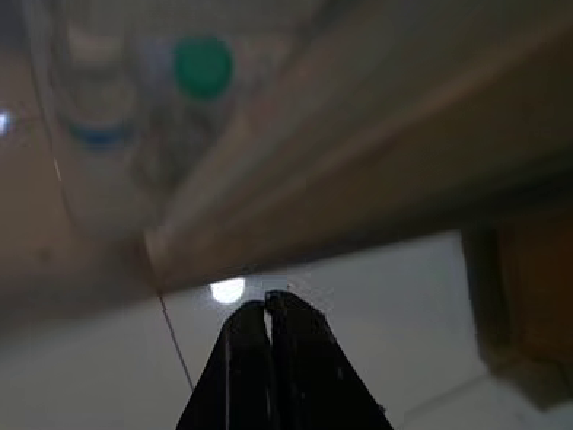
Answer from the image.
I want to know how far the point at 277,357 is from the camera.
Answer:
87 mm
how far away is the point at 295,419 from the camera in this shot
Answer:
75 mm
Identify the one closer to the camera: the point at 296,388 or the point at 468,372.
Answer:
the point at 296,388
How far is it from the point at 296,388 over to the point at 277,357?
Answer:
9 mm
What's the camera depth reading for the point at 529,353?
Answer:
919 mm
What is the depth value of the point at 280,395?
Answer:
80 mm
